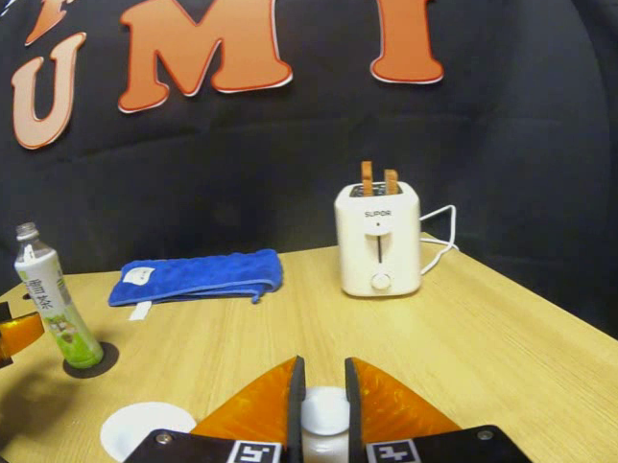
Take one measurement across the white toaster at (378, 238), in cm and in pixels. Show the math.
Real size ≈ 12.2 cm
Edge pixels: (338, 241), (419, 236)
Apparent size = √((419 - 338)² + (241 - 236)²) = 81 px
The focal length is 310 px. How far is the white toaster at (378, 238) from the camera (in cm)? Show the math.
Depth = focal length · real size / apparent size = 310 · 12.2 / 81 = 46.7 cm
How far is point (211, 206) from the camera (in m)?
0.662
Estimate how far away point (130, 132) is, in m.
0.571
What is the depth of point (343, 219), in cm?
46.0
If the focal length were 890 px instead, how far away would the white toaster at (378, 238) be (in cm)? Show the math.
Depth = focal length · real size / apparent size = 890 · 12.2 / 81 = 134.0 cm
